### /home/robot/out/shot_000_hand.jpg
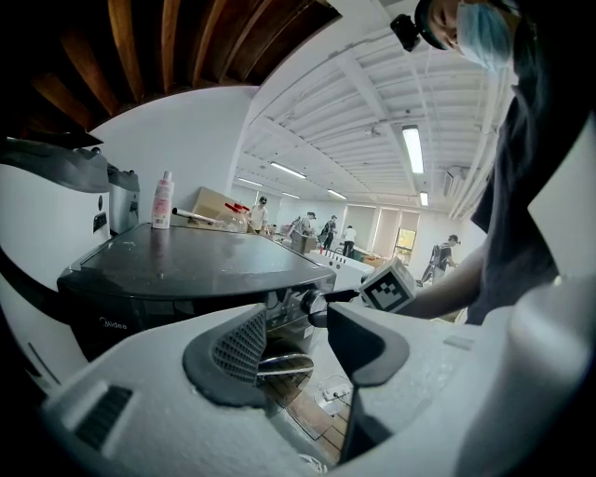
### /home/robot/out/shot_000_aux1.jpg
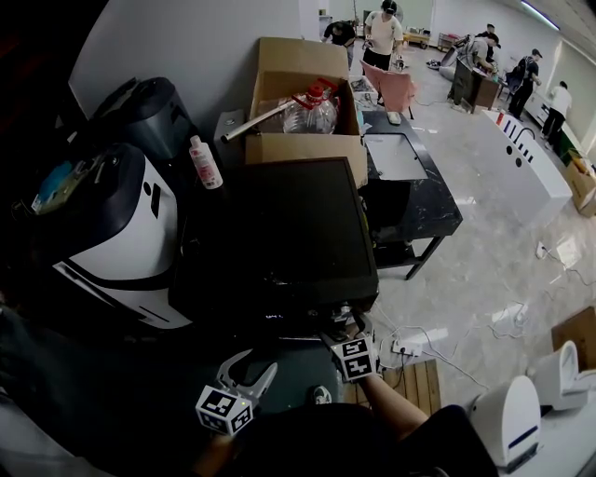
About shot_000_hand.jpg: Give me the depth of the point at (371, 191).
4686 millimeters
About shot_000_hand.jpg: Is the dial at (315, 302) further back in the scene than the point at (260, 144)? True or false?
false
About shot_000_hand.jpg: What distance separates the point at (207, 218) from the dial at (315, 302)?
979 millimeters
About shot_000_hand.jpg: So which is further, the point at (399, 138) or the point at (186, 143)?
the point at (399, 138)
